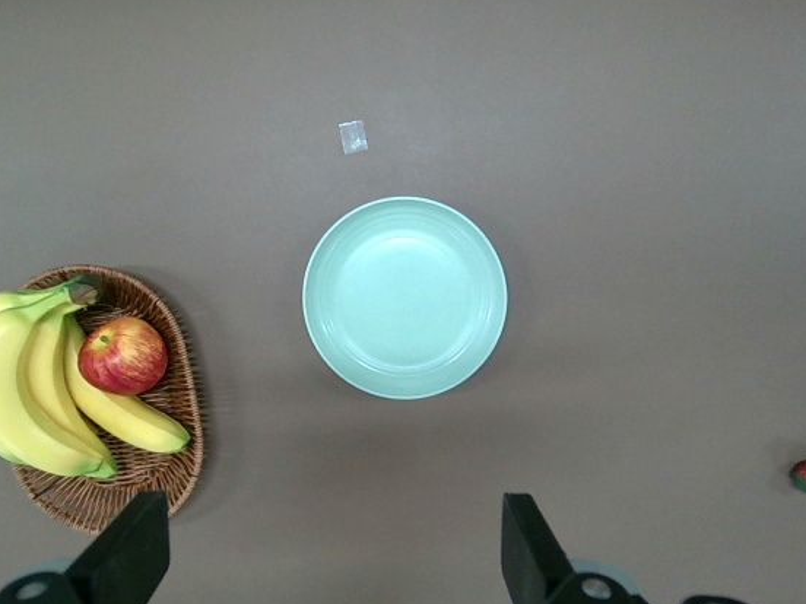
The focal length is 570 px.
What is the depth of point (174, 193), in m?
0.576
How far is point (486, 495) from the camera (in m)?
0.589
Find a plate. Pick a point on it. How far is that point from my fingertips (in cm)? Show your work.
Where the fingertips would meet: pixel (337, 504), depth ≈ 16.4 cm
Plate: pixel (405, 288), depth ≈ 56.7 cm
Ahead = object depth - fingertip depth = 56.7 - 16.4 = 40.3 cm
Right of the fingertips ≈ 4.3 cm
Down from the fingertips ≈ -6.5 cm
Distance = √(ahead² + right² + down²) = √(40.3² + 4.3² + (-6.5)²) = 41.0 cm
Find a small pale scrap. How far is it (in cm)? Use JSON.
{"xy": [349, 130], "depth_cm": 56.1}
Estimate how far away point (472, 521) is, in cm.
59.3
